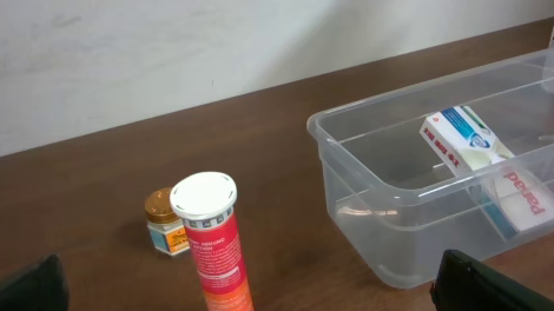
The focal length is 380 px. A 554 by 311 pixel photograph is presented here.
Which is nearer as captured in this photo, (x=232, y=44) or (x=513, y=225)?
(x=513, y=225)

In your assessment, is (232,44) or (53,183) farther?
(232,44)

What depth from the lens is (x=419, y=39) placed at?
730 millimetres

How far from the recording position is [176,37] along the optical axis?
0.569 meters

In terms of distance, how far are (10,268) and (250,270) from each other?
9.37 inches

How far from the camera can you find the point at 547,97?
1.387 ft

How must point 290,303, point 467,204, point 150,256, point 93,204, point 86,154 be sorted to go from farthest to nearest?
point 86,154
point 93,204
point 150,256
point 290,303
point 467,204

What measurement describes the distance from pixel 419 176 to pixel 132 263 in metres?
0.293

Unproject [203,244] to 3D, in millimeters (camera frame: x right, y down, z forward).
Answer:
(-35, 42, 182)

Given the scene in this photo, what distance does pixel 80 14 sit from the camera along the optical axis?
1.665ft

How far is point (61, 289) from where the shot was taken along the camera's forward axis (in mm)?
92

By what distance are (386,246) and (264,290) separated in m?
0.100

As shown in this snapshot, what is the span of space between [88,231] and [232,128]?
0.238m

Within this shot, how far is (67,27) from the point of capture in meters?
0.508

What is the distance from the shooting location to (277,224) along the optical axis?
37.1 centimetres

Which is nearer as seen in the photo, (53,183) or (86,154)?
(53,183)

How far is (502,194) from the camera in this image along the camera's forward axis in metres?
0.281

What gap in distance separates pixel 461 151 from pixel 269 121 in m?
0.280

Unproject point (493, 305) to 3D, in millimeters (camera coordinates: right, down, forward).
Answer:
(42, 29, 77)

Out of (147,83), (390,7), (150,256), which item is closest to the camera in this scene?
(150,256)

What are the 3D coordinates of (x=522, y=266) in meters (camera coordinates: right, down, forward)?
(0.186, 0.084, 0.304)

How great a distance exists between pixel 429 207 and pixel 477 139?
4.92 inches

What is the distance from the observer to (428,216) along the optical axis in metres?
0.259
